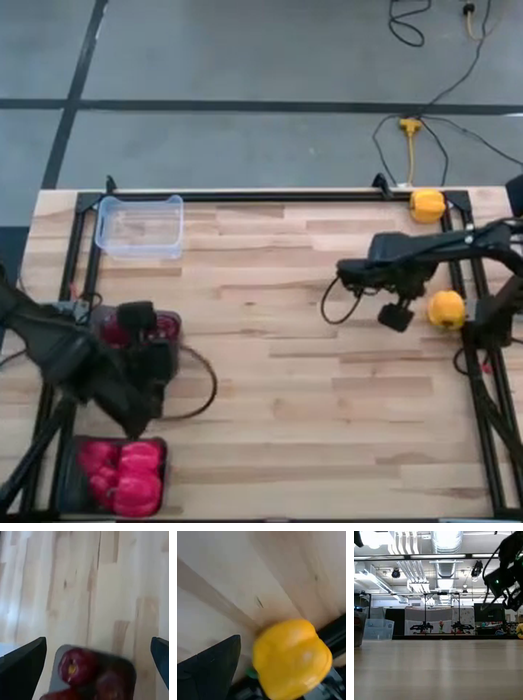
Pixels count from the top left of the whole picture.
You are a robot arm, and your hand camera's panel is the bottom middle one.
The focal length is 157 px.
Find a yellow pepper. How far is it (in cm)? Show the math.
Pixel: (291, 658)
Edge pixels: (271, 626), (308, 691)
Span in pixels = sqrt((308 - 271)**2 + (691 - 626)**2) = 75 px
Actual span ~ 7.5 cm
Distance from the camera = focal length * actual span / span in pixels = 157 * 7.5 / 75 = 15.7 cm
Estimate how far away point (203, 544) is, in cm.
10.8
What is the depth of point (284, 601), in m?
0.166
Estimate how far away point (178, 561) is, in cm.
10.9
